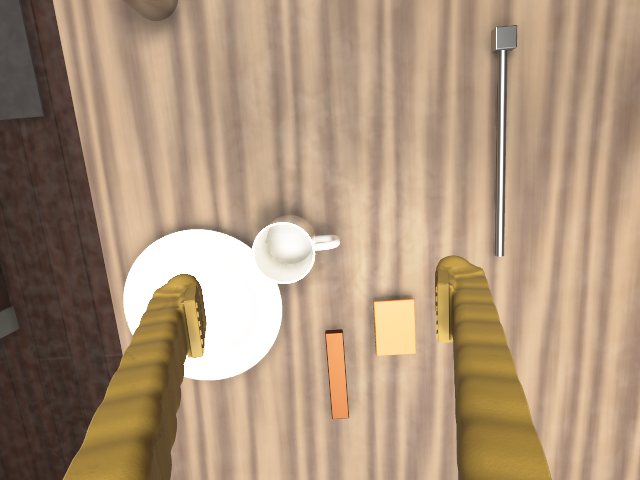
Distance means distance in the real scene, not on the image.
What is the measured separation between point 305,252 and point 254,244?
0.114m

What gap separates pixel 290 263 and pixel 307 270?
0.315 ft

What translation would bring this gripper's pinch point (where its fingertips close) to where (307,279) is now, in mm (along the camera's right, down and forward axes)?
(-20, 30, 374)

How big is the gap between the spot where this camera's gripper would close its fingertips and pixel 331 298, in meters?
0.385

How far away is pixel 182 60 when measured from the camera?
0.544m

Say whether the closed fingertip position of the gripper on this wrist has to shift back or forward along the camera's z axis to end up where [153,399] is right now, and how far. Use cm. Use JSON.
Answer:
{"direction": "back", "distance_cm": 11.9}

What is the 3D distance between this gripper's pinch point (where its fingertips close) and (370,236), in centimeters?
36.9

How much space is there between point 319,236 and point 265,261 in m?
0.090

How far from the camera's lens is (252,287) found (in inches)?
23.52

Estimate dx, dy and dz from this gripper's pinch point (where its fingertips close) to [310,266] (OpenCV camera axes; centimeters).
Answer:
(-1.2, 0.1, 27.0)

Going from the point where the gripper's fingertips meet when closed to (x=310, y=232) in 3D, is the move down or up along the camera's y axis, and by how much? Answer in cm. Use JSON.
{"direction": "up", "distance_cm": 4.5}

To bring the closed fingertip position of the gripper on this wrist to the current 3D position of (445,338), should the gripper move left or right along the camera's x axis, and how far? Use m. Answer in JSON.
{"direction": "right", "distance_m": 0.066}

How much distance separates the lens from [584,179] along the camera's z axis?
563 millimetres

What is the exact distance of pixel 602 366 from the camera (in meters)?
0.622

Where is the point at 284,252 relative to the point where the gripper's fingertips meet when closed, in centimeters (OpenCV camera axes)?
(-5.6, -1.5, 36.0)

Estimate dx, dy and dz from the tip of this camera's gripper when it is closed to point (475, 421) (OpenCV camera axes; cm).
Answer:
(3.9, 1.0, -14.0)

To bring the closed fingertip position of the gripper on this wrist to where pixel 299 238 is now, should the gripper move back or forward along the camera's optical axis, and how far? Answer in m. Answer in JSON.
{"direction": "forward", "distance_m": 0.355}

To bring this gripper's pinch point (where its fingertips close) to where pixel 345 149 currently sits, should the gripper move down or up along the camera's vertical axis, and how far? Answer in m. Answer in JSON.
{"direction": "up", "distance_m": 0.173}

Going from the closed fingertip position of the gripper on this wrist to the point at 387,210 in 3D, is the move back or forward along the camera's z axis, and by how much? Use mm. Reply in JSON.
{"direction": "forward", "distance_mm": 349}

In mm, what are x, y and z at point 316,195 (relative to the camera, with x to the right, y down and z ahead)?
(-5, -70, 578)
